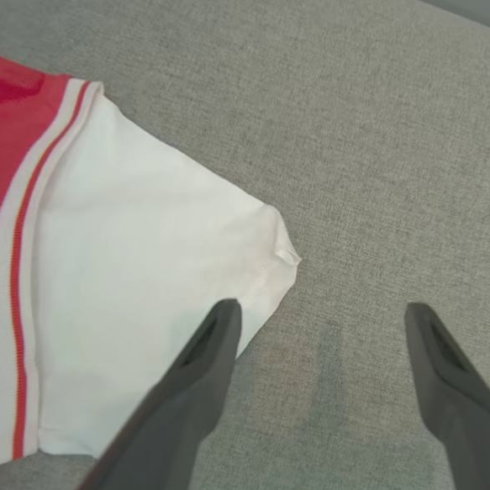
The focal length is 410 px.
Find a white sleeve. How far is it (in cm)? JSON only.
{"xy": [160, 243], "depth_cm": 18.3}
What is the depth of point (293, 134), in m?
0.21
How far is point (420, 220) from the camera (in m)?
0.21
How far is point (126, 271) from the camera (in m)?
0.18
